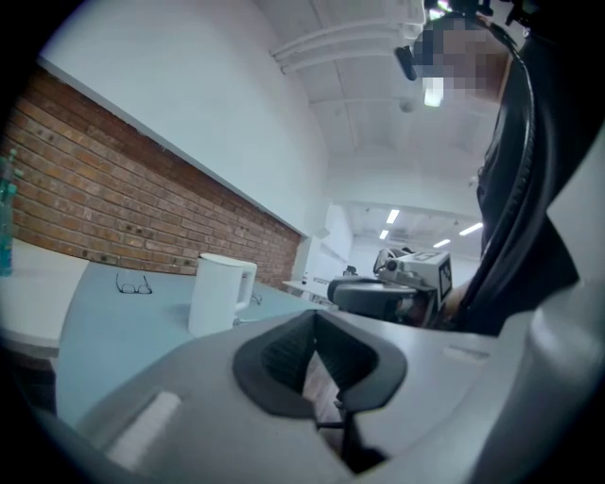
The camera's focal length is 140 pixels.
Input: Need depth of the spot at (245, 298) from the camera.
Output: Somewhere near 18.3 in.
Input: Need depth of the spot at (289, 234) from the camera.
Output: Somewhere near 75.7 in.
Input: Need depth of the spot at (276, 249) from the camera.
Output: Somewhere near 66.7 in.
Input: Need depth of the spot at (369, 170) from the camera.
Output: Somewhere near 80.3 in.
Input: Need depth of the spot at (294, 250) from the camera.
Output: Somewhere near 83.2 in.
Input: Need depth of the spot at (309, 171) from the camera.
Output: Somewhere near 73.0 in.
